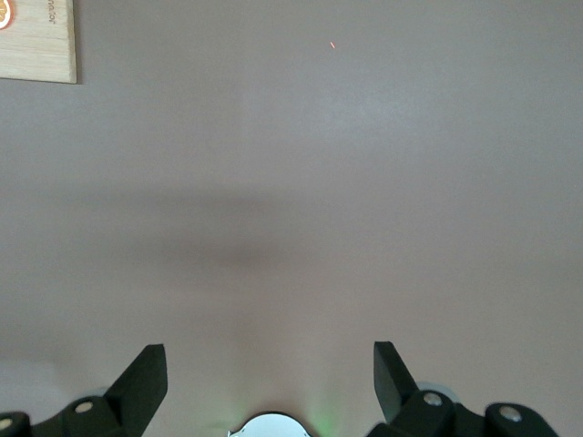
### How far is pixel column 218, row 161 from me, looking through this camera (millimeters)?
I'd estimate 599 millimeters.

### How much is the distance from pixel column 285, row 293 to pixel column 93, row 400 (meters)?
~0.552 meters

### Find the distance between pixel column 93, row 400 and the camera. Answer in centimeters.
Around 10.5 centimeters.

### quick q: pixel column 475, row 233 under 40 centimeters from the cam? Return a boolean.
false

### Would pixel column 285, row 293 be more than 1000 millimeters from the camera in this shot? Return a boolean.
false

